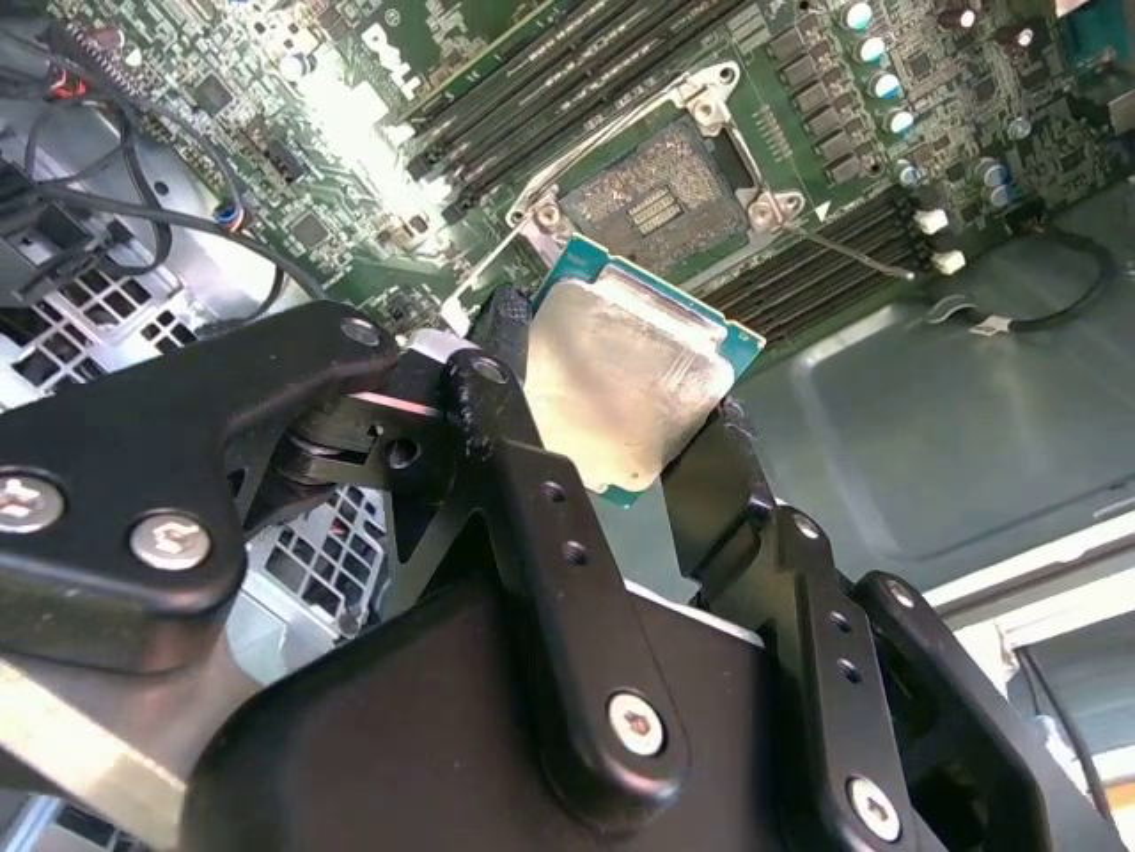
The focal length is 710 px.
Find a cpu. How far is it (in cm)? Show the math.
Location: (630, 382)
Endpoints: (530, 329), (699, 426)
Apparent span = √((699 − 530)² + (426 − 329)²) = 195 px
True span ≈ 4.1 cm
Distance = focal length × true span / apparent span = 710 × 4.1 / 195 = 14.9 cm
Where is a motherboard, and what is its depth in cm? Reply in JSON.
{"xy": [337, 125], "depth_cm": 26.5}
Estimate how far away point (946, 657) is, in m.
0.100
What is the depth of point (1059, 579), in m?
0.182
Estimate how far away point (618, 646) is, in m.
0.069
